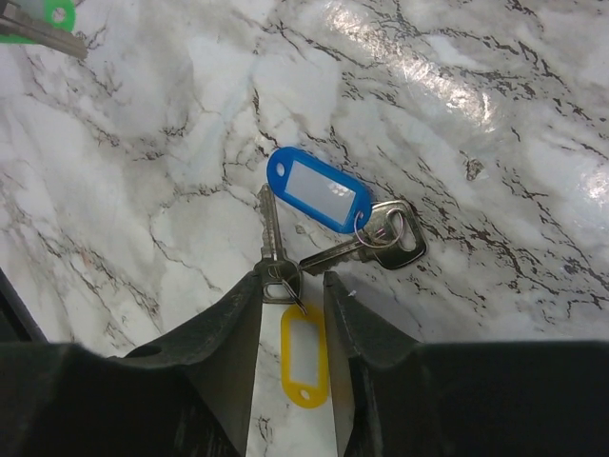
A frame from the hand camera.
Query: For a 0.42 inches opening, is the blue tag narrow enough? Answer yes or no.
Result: no
